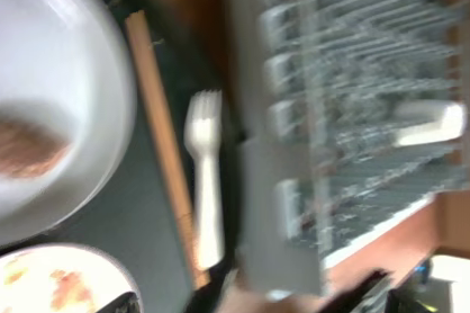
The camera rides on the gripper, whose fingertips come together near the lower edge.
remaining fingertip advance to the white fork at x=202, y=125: 25.0cm
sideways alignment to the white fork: left: 5.7cm
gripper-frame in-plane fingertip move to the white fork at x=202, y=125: left: 5.7cm, down: 3.0cm
